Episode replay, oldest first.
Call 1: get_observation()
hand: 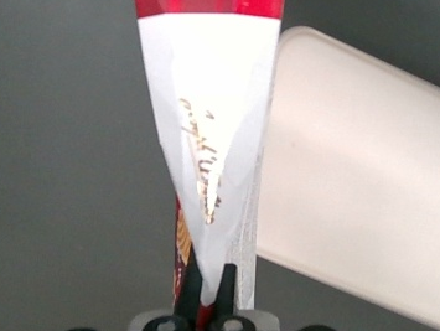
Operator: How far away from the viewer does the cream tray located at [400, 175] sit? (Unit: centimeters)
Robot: Roughly 57.5 cm.
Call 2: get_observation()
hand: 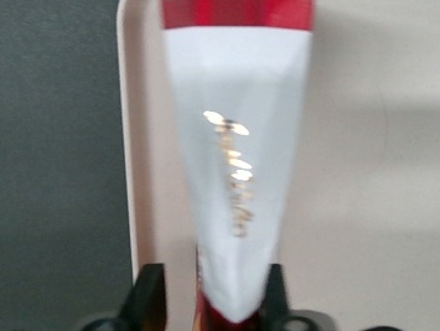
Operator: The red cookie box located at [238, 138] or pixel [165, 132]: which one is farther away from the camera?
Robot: I think pixel [165, 132].
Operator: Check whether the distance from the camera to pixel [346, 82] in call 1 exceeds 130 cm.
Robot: No.
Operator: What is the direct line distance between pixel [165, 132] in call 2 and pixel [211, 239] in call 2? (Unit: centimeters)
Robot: roughly 10.3 cm
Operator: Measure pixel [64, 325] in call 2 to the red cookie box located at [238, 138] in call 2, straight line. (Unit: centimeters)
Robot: Just about 17.3 cm.
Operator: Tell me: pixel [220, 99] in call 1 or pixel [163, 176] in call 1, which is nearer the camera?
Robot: Pixel [220, 99] in call 1, it seems.
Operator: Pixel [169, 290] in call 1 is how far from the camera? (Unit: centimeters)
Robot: It's 59.7 cm away.
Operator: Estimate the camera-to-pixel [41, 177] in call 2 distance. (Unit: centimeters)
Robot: Approximately 23.9 cm.
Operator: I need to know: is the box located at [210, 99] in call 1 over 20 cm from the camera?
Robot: No.
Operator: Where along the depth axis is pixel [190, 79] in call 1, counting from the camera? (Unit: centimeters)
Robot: It's roughly 12.5 cm from the lens.
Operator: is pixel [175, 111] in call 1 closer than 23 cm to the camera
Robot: Yes.
